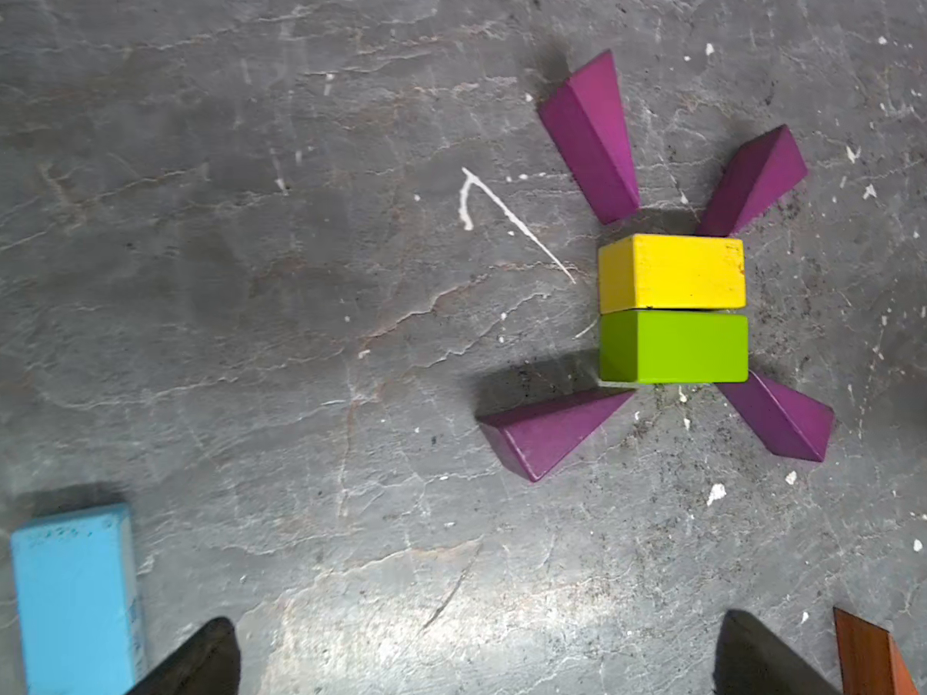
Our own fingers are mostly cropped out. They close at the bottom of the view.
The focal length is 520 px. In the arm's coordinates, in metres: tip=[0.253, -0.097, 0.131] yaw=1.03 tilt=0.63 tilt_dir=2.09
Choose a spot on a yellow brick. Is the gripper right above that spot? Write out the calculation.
Yellow brick: at (657, 271)
Going straight down, the gripper lands at: (378, 516)
Gap right in the image ≈ 0.112 m
Gap up in the image ≈ 0.094 m
Image right, in the arm's axes = (cos(yaw), sin(yaw)) = (cos(1.03), sin(1.03)) = (0.515, 0.857)
Image up, in the arm's axes = (-sin(yaw), cos(yaw)) = (-0.857, 0.515)
Move = gap right × image right + gap up × image up = 0.112 × (0.515, 0.857) + 0.094 × (-0.857, 0.515) = (-0.023, 0.144) m
Target = tip + move = (0.253, -0.097) + (-0.023, 0.144) = (0.230, 0.047) m
Distance to move = √((-0.023)² + 0.144²) = 0.146 m
Lined up (within 0.02 m)? 0.146 ≥ 0.02, so no
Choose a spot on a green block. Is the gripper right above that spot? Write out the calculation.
Green block: at (657, 345)
Going straight down, the gripper lands at: (378, 516)
Gap right in the image ≈ 0.112 m
Gap up in the image ≈ 0.065 m
Image right, in the arm's axes = (cos(yaw), sin(yaw)) = (cos(1.03), sin(1.03)) = (0.515, 0.857)
Image up, in the arm's axes = (-sin(yaw), cos(yaw)) = (-0.857, 0.515)
Move = gap right × image right + gap up × image up = 0.112 × (0.515, 0.857) + 0.065 × (-0.857, 0.515) = (0.002, 0.129) m
Target = tip + move = (0.253, -0.097) + (0.002, 0.129) = (0.255, 0.032) m
Distance to move = √(0.002² + 0.129²) = 0.129 m
Lined up (within 0.02 m)? 0.129 ≥ 0.02, so no
